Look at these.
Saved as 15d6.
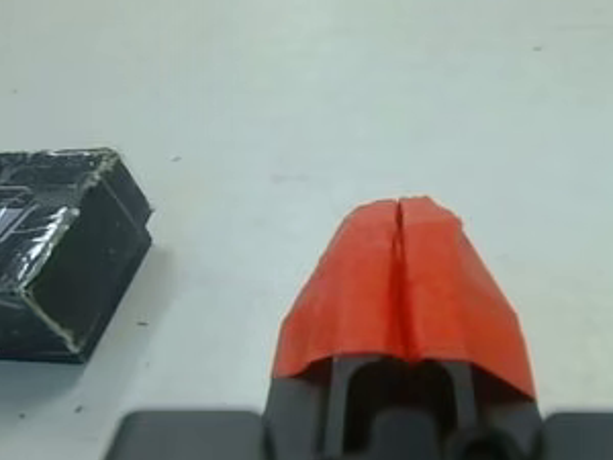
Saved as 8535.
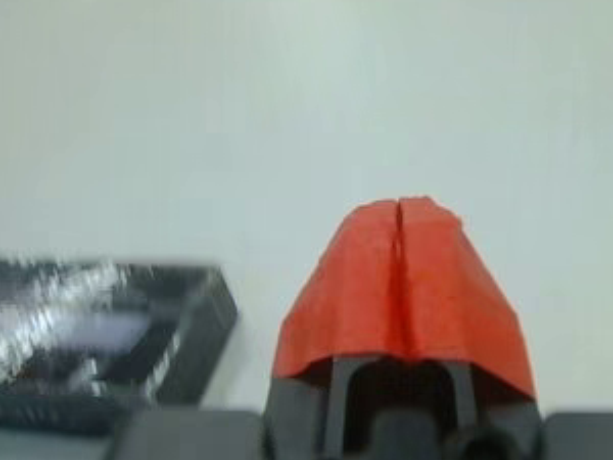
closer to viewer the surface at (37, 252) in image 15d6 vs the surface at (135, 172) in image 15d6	the surface at (37, 252) in image 15d6
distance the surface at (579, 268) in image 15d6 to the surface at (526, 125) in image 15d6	0.067 m
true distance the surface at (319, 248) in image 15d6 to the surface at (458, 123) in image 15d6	0.072 m
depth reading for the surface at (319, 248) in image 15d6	0.182 m
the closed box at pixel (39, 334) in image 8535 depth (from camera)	0.198 m
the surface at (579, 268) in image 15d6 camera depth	0.156 m
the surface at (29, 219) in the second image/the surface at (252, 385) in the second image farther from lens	the surface at (29, 219) in the second image
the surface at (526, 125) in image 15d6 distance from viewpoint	0.204 m
